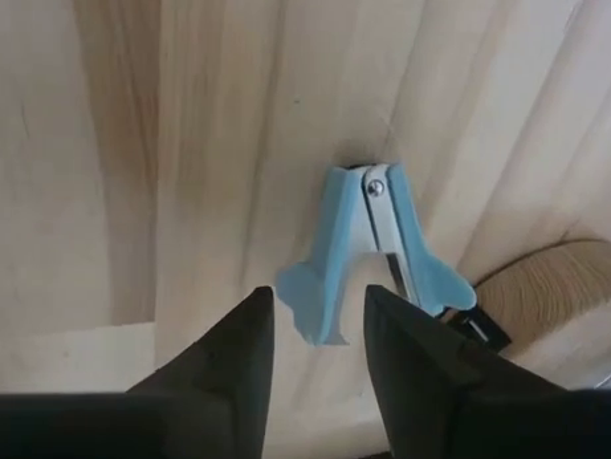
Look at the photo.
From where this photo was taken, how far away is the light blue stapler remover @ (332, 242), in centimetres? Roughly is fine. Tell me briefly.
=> Measured from the camera, the light blue stapler remover @ (332, 242) is 12cm away.
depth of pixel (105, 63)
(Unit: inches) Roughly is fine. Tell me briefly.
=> Seen from the camera, pixel (105, 63) lies at a depth of 4in.
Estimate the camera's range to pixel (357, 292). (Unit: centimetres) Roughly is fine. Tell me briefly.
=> Looking through the camera, pixel (357, 292) is about 16cm away.
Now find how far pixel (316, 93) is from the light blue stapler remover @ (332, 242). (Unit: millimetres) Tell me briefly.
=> The distance separating the light blue stapler remover @ (332, 242) and pixel (316, 93) is roughly 39mm.
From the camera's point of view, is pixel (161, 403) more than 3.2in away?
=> no
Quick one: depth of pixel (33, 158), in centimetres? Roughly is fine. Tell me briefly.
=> From where the picture was taken, pixel (33, 158) is about 9cm away.
